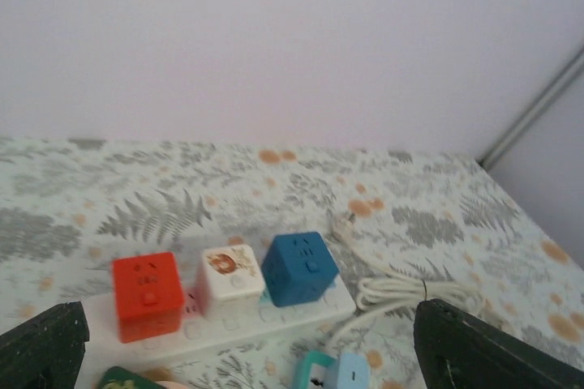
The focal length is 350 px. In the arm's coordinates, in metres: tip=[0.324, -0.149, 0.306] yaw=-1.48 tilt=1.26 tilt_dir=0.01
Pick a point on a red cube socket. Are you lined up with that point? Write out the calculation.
Red cube socket: at (148, 288)
Spot straight below the gripper: below the image
Error right in the image ~ -0.045 m
Error up in the image ~ 0.126 m
Image right, in the arm's axes = (cos(yaw), sin(yaw)) = (cos(-1.48), sin(-1.48)) = (0.091, -0.996)
Image up, in the arm's axes = (-sin(yaw), cos(yaw)) = (0.996, 0.091)
Move = error right * image right + error up * image up = -0.045 * (0.091, -0.996) + 0.126 * (0.996, 0.091) = (0.121, 0.056) m
Target = tip + move = (0.324, -0.149) + (0.121, 0.056) = (0.445, -0.093) m
Length of the move = sqrt(0.121**2 + 0.056**2) = 0.133 m
Lined up (within 0.02 m)? 0.133 >= 0.02, so no
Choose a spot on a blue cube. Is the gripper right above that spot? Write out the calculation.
Blue cube: at (298, 265)
Spot straight below the gripper: below the image
Error right in the image ~ 0.102 m
Error up in the image ~ 0.171 m
Image right, in the arm's axes = (cos(yaw), sin(yaw)) = (cos(-1.48), sin(-1.48)) = (0.091, -0.996)
Image up, in the arm's axes = (-sin(yaw), cos(yaw)) = (0.996, 0.091)
Move = error right * image right + error up * image up = 0.102 * (0.091, -0.996) + 0.171 * (0.996, 0.091) = (0.180, -0.086) m
Target = tip + move = (0.324, -0.149) + (0.180, -0.086) = (0.504, -0.235) m
Length of the move = sqrt(0.180**2 + (-0.086)**2) = 0.199 m
Lined up (within 0.02 m)? 0.199 >= 0.02, so no
